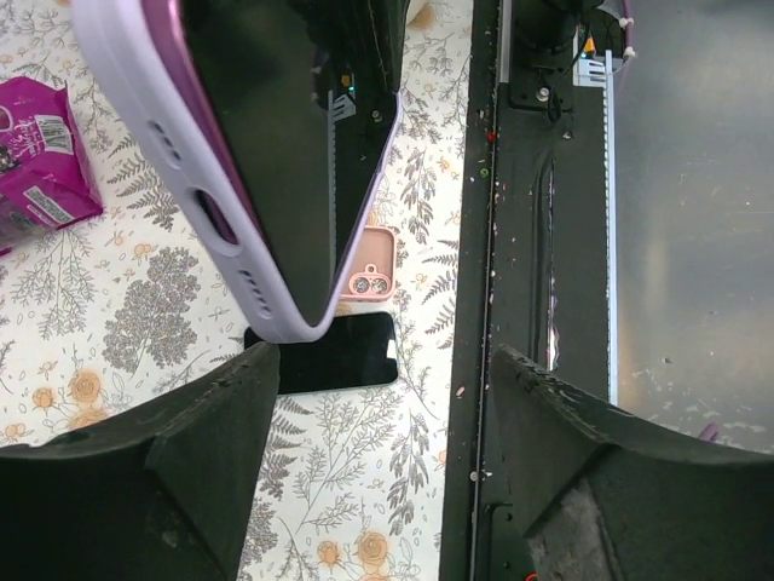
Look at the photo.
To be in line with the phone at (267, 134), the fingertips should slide 20 millimetres to the left.
